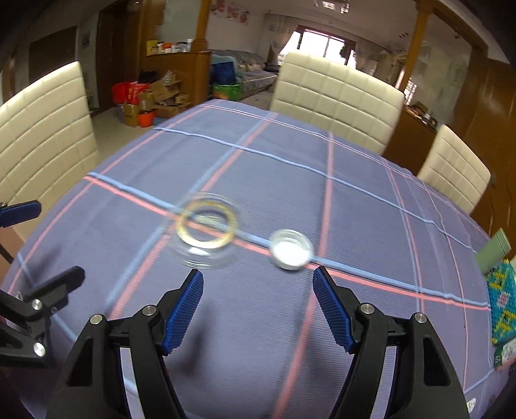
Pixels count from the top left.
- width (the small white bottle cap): 4.3cm
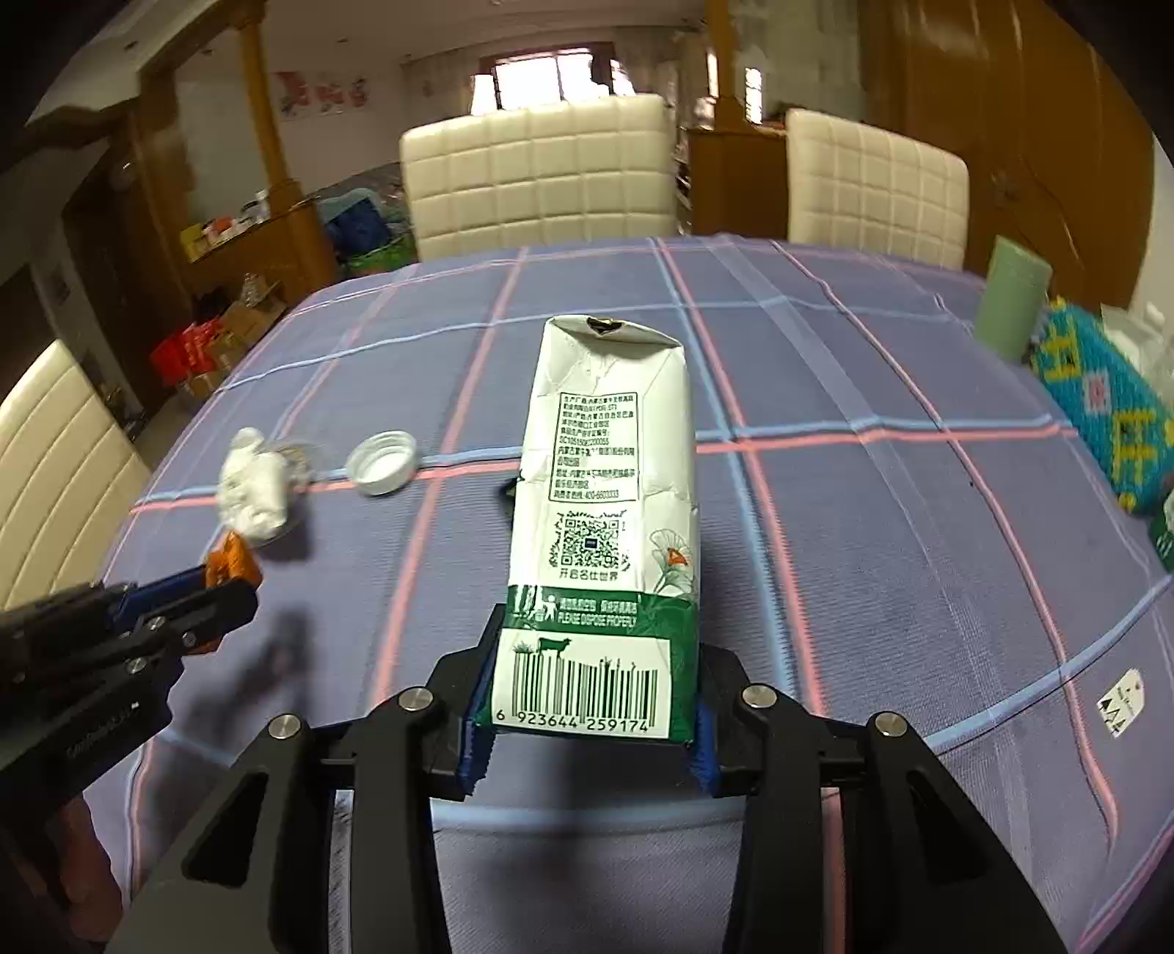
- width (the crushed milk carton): 3.8cm
